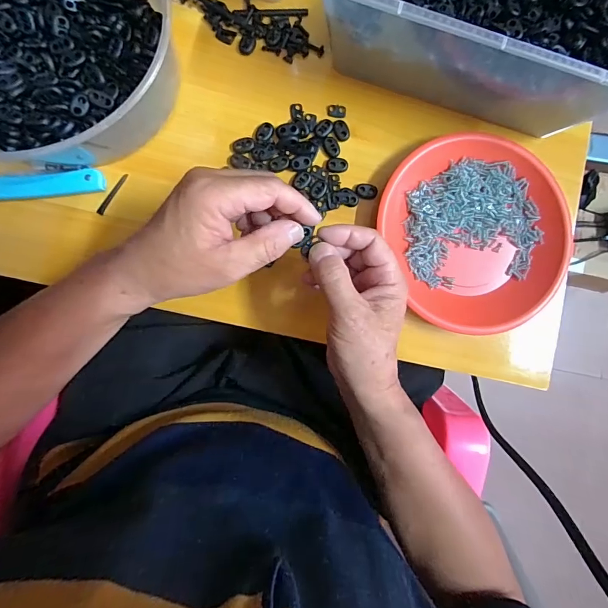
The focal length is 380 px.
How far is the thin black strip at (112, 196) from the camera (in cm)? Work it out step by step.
Edge pixels: (126, 174), (98, 215)
Physical size ≈ 4.7 cm
Size in pixels = √((126 - 98)² + (215 - 174)²) = 50 px
Depth = focal length · physical size / size in pixels = 380 · 4.7 / 50 = 35.7 cm
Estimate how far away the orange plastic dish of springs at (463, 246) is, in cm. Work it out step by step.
Edge pixels: (474, 132), (474, 335)
Physical size ≈ 20.1 cm
Size in pixels = 335 - 132 = 203 px
Depth = focal length · physical size / size in pixels = 380 · 20.1 / 203 = 37.6 cm
